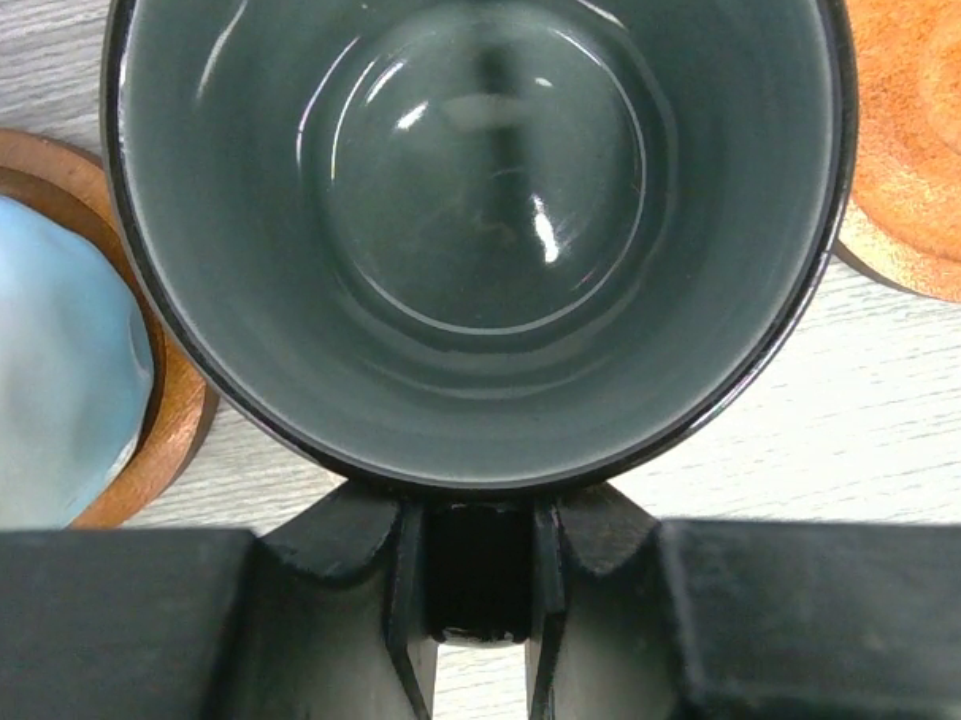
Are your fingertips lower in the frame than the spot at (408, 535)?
No.
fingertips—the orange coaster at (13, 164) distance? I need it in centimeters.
12.7 cm.
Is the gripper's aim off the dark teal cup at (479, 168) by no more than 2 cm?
No.
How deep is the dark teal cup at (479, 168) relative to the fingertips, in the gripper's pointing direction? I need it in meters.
0.024 m.
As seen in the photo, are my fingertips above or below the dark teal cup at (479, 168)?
Below.
